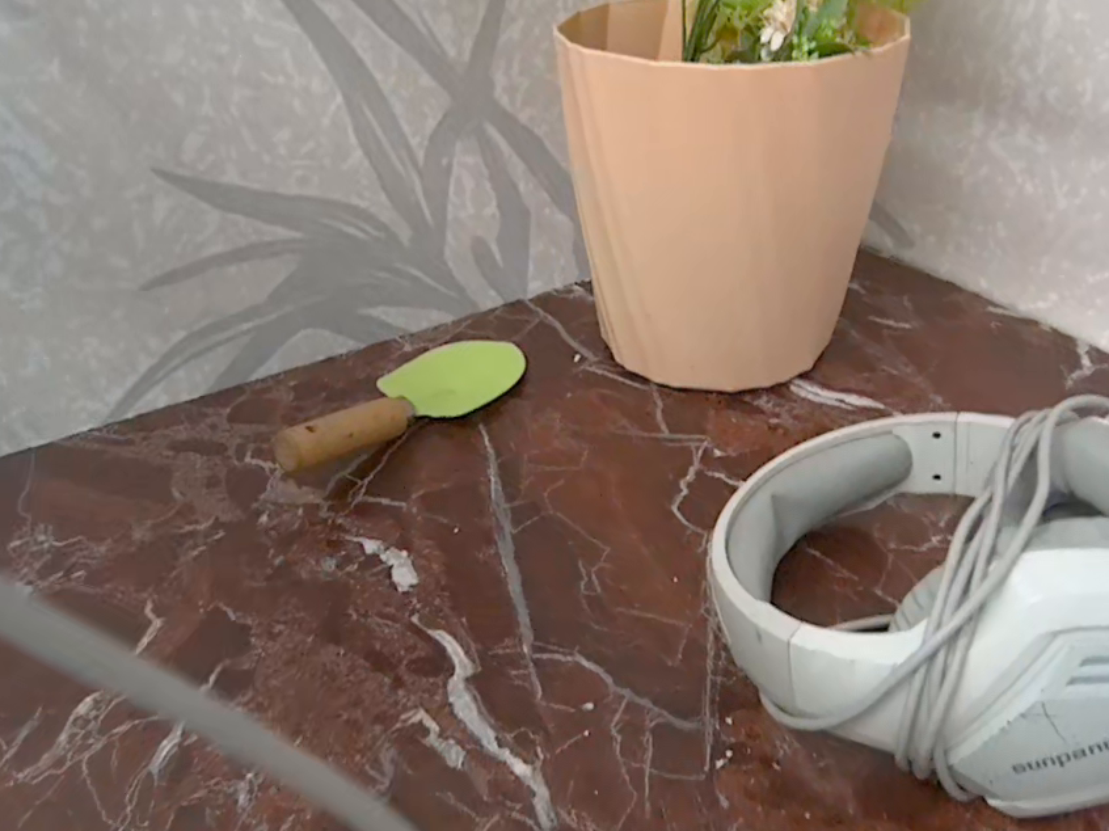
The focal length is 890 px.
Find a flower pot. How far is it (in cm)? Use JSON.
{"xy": [722, 159], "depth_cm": 44.9}
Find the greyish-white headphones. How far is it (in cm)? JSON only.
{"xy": [1063, 671], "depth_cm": 27.3}
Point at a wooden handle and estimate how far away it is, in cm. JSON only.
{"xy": [365, 426], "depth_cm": 49.5}
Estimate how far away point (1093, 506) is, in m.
0.332
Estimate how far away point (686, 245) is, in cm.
48.5
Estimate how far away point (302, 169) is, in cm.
61.6
